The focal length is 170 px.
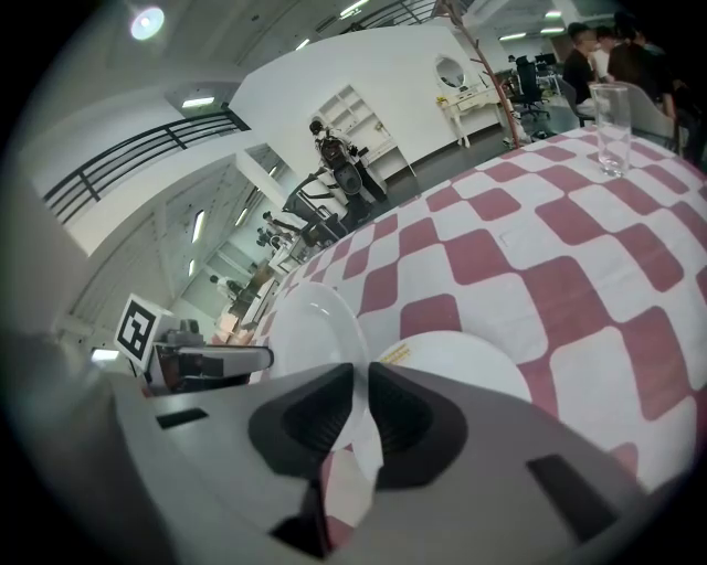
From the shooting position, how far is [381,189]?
8.415 feet

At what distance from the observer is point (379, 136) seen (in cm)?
244.9

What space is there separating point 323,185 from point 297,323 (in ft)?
9.113

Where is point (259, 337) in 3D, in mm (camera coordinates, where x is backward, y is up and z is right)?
(-466, -175, -320)

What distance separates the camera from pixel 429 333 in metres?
0.156

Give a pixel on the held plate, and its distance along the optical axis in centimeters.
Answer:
(314, 326), 14.8 centimeters

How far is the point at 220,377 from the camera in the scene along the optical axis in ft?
0.413

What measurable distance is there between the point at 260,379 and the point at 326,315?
0.348 meters

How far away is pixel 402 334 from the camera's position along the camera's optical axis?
7.40 inches

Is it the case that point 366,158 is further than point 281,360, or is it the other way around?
point 366,158

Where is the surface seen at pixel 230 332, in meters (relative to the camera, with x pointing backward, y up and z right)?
(-5.144, -1.891, -4.833)

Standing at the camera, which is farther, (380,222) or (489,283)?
(380,222)

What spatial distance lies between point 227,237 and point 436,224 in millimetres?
6623

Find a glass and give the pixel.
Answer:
(613,130)

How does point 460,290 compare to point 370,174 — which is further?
point 370,174

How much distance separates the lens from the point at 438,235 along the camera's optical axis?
0.247 metres

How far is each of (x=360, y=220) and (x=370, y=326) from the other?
2.722m

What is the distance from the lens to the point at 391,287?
246mm

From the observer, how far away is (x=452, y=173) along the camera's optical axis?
5.953 ft
